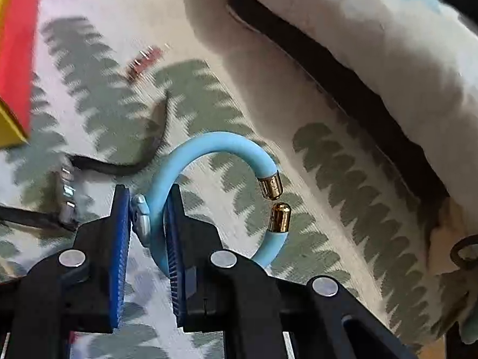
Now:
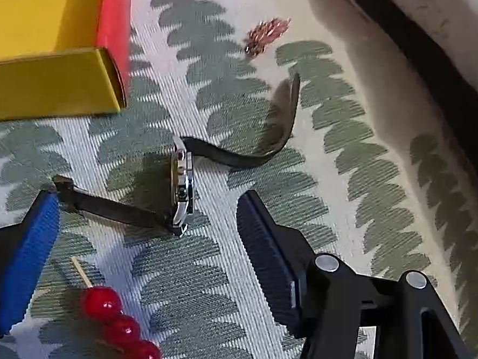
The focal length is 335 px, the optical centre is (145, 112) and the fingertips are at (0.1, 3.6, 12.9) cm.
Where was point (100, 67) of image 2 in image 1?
out of view
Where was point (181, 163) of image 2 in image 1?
[65, 176]
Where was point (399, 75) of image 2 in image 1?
[283, 75]
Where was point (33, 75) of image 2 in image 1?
out of view
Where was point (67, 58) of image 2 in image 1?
out of view
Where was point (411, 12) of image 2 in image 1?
[284, 16]
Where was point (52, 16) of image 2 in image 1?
out of view
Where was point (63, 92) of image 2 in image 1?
out of view
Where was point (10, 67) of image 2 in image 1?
out of view
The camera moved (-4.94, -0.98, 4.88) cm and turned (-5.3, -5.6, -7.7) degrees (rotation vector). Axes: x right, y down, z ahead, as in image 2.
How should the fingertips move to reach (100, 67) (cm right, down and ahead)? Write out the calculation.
Same point in image 1: out of view, so can't triangulate
Estimated depth ≈ 15.2 cm
Right of the camera = (x − centre x) × depth / focal length = (100 − 145) × 15.2 / 335 = -2.0 cm
Down from the camera = (y − centre y) × depth / focal length = (67 − 112) × 15.2 / 335 = -2.0 cm
From the fingertips = (right, down, depth) − fingertips = (-2.0, -2.0, 15.2) − (0.1, 3.6, 12.9) = (-2.1, -5.6, 2.3) cm
Would closing now pinch that exact spot? no
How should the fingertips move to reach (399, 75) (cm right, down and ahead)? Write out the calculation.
Same point in image 1: (283, 75)
Lens distortion: too large to triangulate
Estimated depth ≈ 20.3 cm
Right of the camera ≈ 19.6 cm
Down from the camera ≈ -2.8 cm
From the fingertips = (right, down, depth) − fingertips = (19.6, -2.8, 20.3) − (0.1, 3.6, 12.9) = (19.5, -6.4, 7.4) cm
Would closing now pinch that exact spot? no
